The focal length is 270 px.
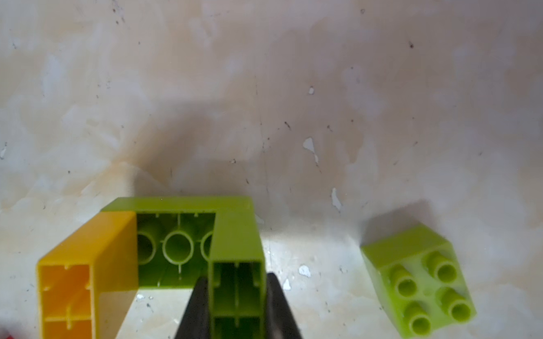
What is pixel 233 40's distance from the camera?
0.404 ft

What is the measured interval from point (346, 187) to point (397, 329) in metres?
0.059

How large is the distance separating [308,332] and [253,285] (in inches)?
3.43

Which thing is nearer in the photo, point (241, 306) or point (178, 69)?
point (241, 306)

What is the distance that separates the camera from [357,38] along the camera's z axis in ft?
0.419

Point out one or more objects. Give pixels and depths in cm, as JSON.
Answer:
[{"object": "long lime-green brick", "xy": [178, 238], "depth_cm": 11.1}, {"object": "yellow leg", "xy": [80, 305], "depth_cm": 7.5}]

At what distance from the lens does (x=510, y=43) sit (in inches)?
5.25

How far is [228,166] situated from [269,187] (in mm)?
22

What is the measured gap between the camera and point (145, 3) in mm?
116

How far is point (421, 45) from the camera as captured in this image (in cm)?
13.0

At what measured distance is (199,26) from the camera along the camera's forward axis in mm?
121

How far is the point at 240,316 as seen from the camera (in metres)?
0.077

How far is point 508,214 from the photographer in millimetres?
148

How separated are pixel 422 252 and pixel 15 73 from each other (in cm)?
20.5

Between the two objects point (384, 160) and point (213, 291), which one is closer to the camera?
point (213, 291)

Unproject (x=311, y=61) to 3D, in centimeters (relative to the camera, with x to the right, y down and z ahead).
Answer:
(1.8, -4.8, 12.8)

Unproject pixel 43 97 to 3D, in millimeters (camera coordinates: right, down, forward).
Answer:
(-115, -33, 121)

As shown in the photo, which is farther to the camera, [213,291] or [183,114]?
[183,114]
